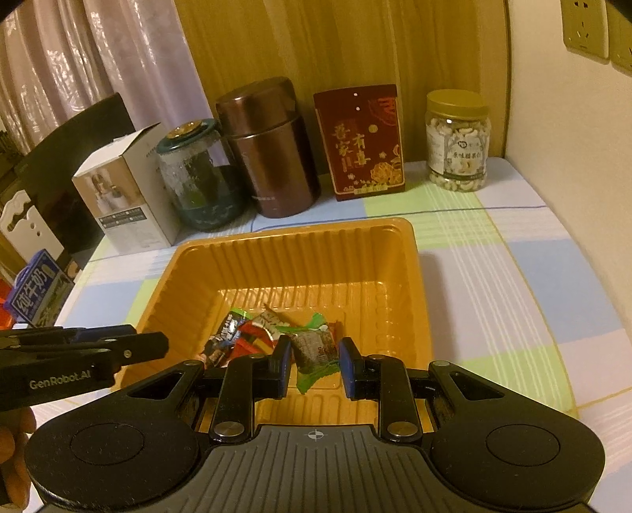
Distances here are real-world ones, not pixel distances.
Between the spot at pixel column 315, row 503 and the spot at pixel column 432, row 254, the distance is 32cm.
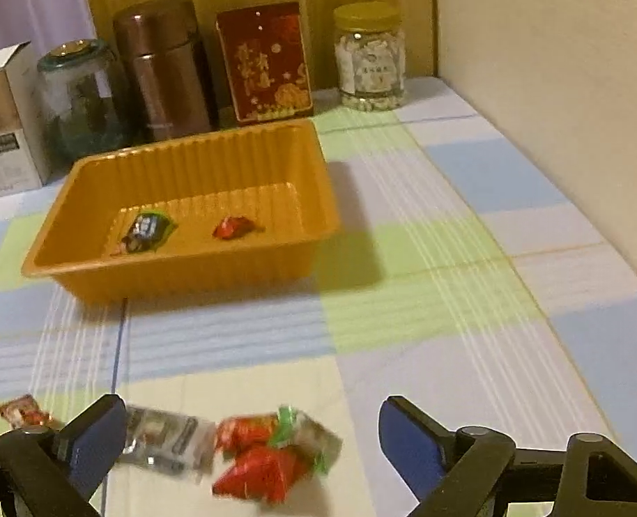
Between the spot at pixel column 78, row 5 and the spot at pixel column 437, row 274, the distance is 137cm.
